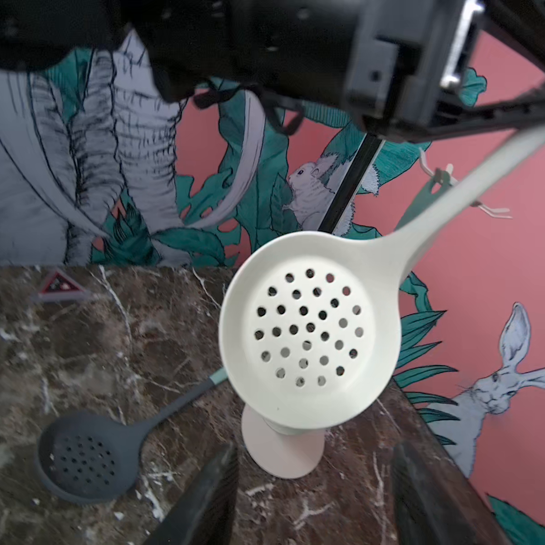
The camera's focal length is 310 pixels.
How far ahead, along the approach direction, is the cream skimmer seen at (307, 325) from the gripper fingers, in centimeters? 8.7 centimeters
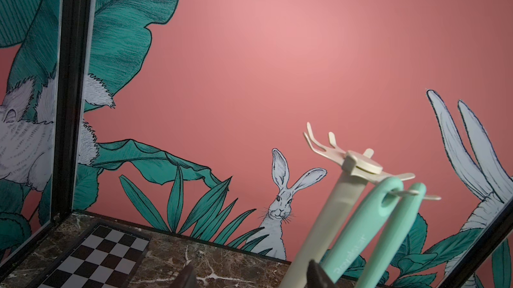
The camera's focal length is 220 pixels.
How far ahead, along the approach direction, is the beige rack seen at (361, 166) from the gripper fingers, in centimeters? 6.8 centimeters
